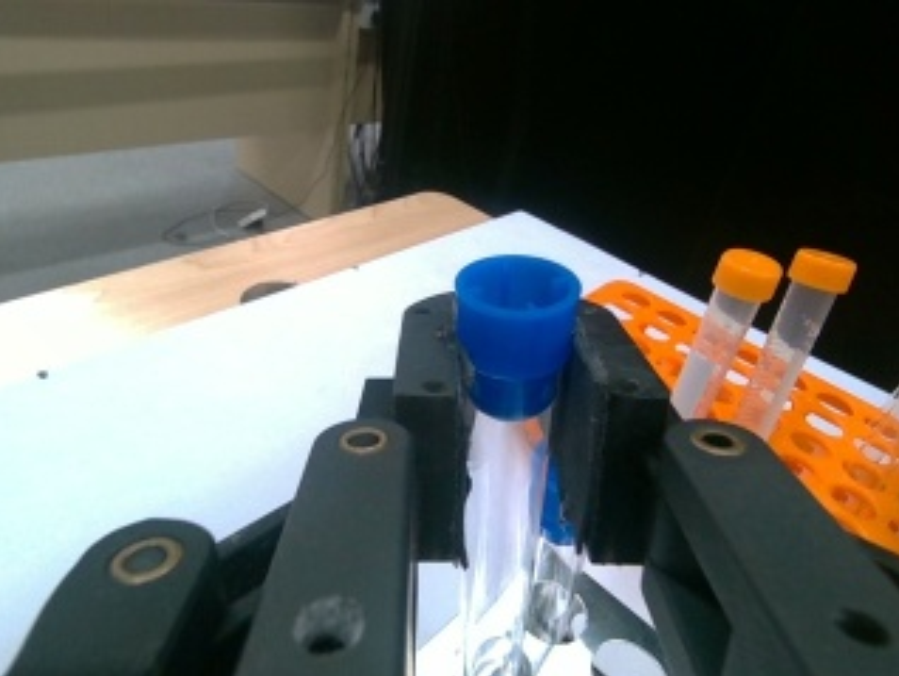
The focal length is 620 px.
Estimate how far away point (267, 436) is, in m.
0.287
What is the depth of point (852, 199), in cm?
89.6
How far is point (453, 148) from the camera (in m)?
1.411
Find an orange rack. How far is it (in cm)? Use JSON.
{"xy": [889, 499], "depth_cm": 24.9}
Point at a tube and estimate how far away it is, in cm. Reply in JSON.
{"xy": [821, 270], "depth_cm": 22.9}
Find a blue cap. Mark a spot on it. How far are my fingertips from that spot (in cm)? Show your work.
Where the fingertips would meet: at (494, 350), depth ≈ 11.2 cm
Blue cap: at (518, 289), depth ≈ 10.4 cm
Ahead = object depth - fingertip depth = 10.4 - 11.2 = -0.8 cm
Right of the fingertips ≈ 0.3 cm
Down from the fingertips ≈ -1.0 cm
Distance = √(ahead² + right² + down²) = √((-0.8)² + 0.3² + (-1.0)²) = 1.3 cm
